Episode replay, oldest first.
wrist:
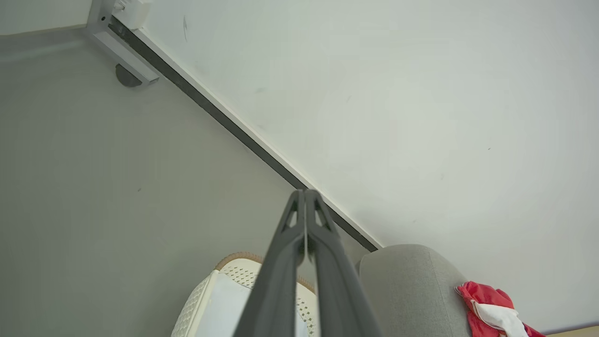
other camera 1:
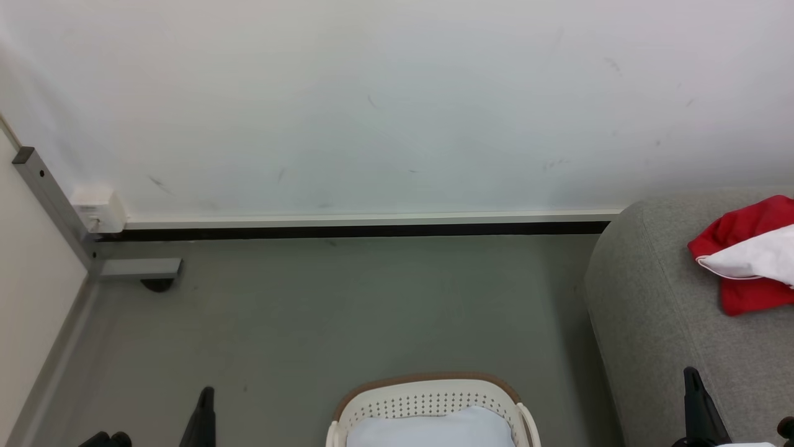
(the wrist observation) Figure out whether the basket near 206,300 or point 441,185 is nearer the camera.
basket near 206,300

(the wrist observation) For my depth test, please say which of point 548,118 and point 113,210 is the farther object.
point 548,118

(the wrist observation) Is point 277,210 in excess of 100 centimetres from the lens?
No.

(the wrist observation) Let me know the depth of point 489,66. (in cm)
56.2

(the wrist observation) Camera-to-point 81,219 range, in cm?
39.9

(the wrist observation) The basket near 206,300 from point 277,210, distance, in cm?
45.0

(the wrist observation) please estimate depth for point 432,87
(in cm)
61.6

